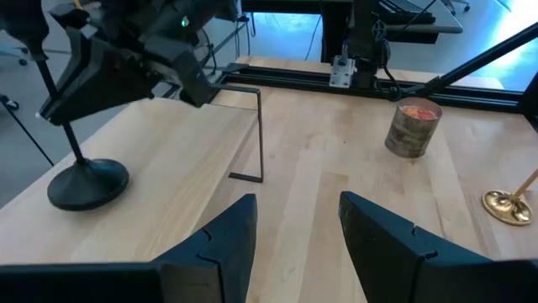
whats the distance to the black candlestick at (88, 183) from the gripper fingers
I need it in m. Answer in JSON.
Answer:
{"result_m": 0.244}
